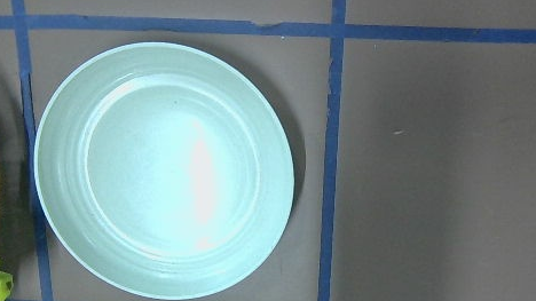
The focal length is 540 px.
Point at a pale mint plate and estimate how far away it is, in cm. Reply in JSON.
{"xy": [165, 171], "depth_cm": 41.8}
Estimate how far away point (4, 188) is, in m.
0.434
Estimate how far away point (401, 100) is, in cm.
40.3
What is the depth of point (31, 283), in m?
0.456
